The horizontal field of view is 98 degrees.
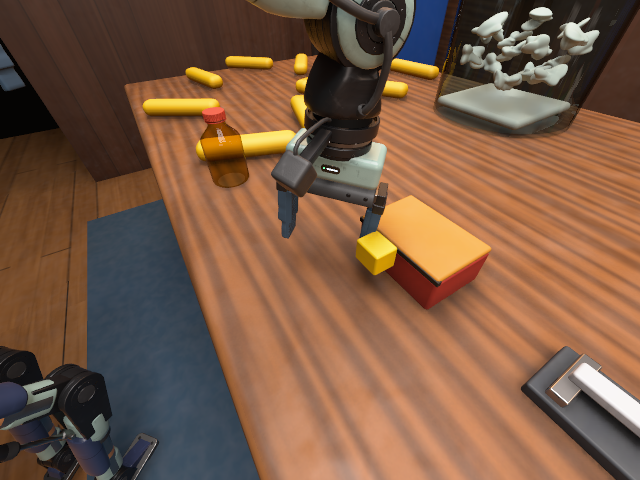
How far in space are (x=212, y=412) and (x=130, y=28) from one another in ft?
6.88

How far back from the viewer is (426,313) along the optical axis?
32.5 centimetres

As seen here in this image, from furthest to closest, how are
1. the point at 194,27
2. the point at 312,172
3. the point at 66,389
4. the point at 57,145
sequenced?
1. the point at 57,145
2. the point at 194,27
3. the point at 66,389
4. the point at 312,172

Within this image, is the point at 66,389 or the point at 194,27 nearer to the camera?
the point at 66,389

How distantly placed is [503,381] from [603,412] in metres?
0.07

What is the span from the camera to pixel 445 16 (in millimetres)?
1691

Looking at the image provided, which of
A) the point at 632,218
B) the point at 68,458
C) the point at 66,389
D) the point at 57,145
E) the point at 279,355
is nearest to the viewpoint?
the point at 279,355

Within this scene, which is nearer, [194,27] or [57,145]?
[194,27]

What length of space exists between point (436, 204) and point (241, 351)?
0.38 metres

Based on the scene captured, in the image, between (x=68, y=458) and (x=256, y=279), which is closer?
(x=256, y=279)

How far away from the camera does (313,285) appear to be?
0.36m

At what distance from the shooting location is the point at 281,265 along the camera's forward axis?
384mm

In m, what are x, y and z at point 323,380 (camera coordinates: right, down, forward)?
(0.003, 0.137, 0.274)

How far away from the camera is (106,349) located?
1.08 metres

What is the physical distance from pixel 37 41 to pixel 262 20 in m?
1.29

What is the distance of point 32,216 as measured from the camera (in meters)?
1.73

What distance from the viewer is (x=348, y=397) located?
26.2 cm

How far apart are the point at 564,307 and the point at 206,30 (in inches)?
91.99

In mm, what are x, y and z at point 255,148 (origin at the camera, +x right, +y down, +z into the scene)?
(-137, -194, 594)

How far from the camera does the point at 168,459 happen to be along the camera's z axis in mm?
830

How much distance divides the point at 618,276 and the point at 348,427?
392 millimetres

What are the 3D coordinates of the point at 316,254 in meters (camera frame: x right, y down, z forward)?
(-0.005, 0.021, 0.398)

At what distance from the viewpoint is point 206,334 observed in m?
1.12
